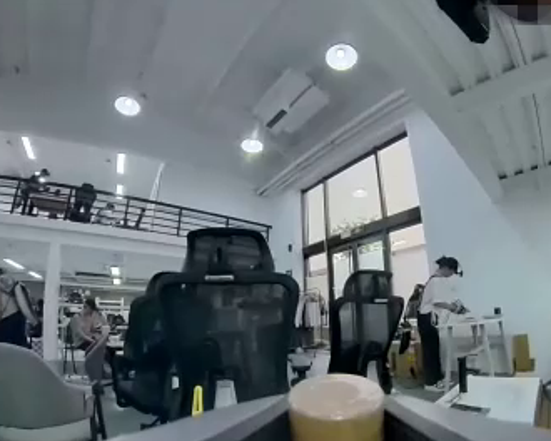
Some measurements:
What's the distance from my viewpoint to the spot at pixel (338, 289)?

485.3cm

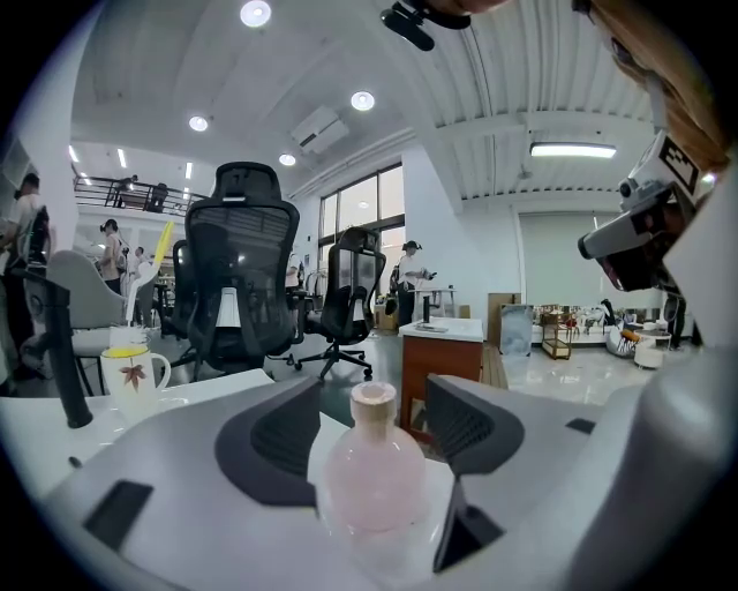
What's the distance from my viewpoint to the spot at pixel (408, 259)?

256.3cm

